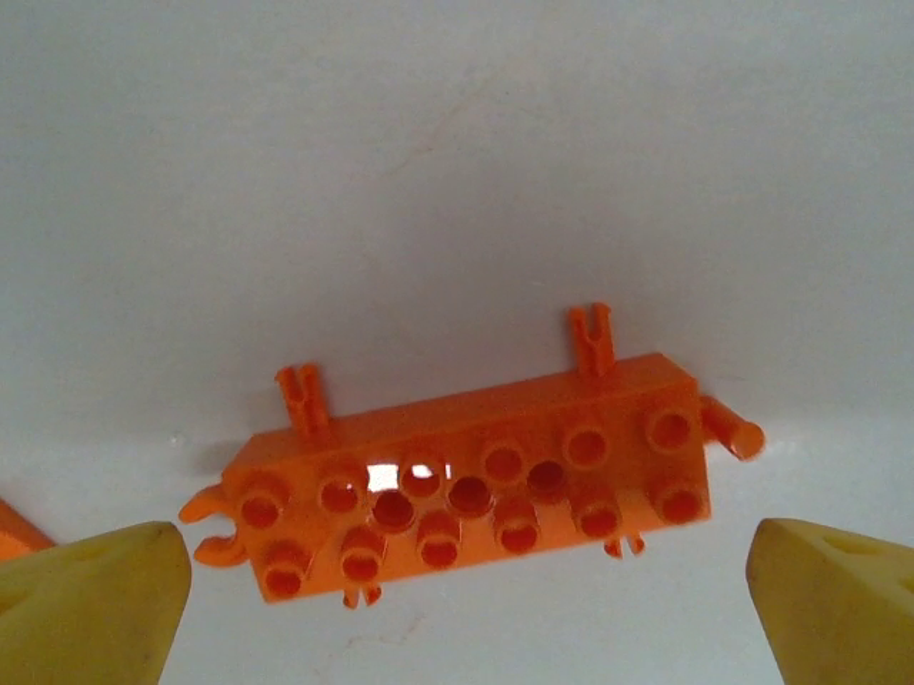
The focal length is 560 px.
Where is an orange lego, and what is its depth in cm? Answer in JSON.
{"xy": [586, 455], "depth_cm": 10.8}
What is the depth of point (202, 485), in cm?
13.2
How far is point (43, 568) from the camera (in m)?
0.075
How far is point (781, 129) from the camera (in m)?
0.113
